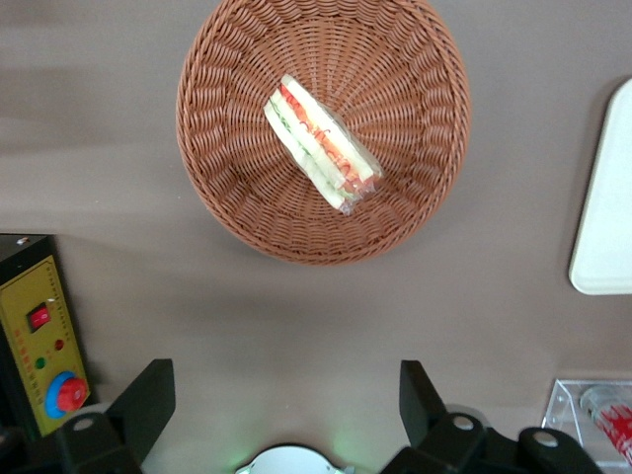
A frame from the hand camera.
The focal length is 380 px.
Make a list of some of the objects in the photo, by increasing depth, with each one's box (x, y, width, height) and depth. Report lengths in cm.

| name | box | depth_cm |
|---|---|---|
| wrapped sandwich | [264, 75, 119, 140] | 33.2 |
| brown wicker basket | [177, 0, 293, 265] | 39.5 |
| yellow black control box | [0, 234, 90, 205] | 47.1 |
| white plastic tray | [570, 80, 62, 214] | 49.0 |
| white plastic tray | [541, 379, 91, 95] | 57.8 |
| white round object | [68, 402, 44, 18] | 58.7 |

